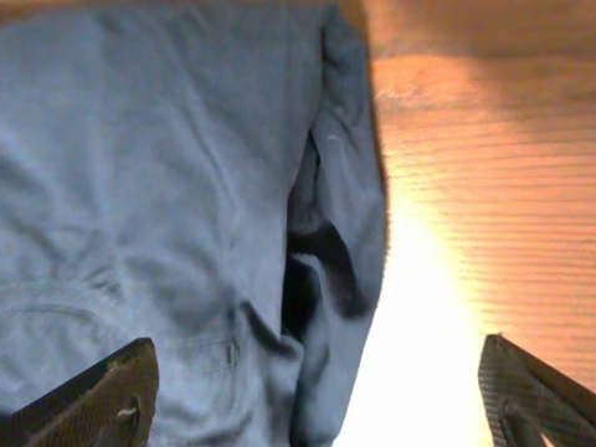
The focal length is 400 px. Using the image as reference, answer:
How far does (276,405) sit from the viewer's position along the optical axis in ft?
0.636

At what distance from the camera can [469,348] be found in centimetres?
18.7

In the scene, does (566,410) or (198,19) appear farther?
(198,19)

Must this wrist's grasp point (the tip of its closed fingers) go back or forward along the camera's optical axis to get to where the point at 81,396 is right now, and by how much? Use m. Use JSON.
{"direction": "back", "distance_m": 0.027}

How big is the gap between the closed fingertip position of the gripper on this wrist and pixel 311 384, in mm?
110

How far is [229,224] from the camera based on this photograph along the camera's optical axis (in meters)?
0.190

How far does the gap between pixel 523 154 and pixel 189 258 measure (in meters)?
0.156

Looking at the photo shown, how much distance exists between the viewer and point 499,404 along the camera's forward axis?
84 millimetres

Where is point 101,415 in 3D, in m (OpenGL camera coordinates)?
(-0.035, -0.034, -0.073)

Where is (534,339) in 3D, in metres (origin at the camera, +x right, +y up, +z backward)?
(0.108, -0.053, -0.179)

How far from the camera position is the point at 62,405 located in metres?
0.065

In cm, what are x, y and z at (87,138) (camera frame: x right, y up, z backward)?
(-10.2, 4.1, -20.0)

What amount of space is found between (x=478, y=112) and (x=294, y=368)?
5.48 inches

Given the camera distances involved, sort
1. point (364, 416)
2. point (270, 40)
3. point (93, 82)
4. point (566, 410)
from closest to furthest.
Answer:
point (566, 410) → point (270, 40) → point (93, 82) → point (364, 416)

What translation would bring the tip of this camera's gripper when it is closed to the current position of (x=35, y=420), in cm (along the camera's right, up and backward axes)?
(-4.3, 0.5, 3.4)

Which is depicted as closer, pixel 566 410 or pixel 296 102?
pixel 566 410

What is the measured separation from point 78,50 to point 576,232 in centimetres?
23.4

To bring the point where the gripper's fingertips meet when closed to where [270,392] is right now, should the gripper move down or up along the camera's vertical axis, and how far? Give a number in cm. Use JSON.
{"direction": "down", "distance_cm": 4.6}

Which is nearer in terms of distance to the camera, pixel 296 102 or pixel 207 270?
pixel 296 102

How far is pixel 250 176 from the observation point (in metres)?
0.181

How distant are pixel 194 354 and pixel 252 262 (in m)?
0.059

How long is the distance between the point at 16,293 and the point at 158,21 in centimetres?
16.9

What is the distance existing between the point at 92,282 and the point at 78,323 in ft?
0.087

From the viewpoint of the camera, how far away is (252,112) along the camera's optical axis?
177 mm

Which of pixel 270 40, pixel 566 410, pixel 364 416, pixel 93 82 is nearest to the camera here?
pixel 566 410

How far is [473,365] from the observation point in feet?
0.621

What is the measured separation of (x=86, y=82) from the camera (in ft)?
0.629
